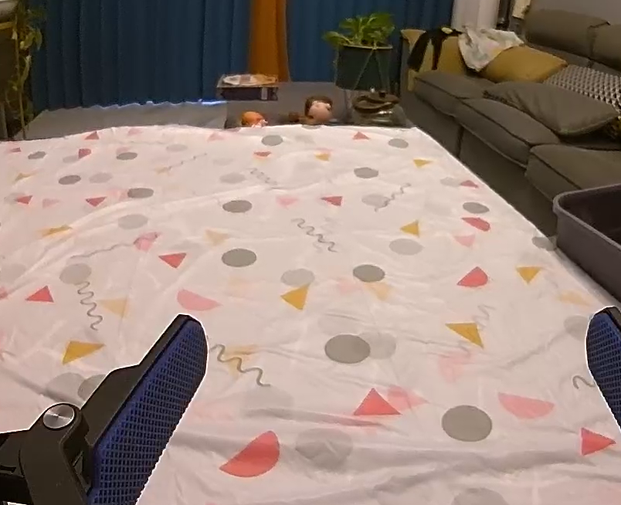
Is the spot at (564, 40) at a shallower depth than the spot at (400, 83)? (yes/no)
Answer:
Yes.
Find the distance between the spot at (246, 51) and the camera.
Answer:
10 feet.
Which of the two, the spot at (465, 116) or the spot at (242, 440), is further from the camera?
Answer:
The spot at (465, 116).
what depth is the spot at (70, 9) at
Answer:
9 feet.
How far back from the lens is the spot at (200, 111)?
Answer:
10 feet.
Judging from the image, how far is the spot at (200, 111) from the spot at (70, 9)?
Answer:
4 feet.
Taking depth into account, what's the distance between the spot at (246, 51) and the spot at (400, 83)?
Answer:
4 feet.
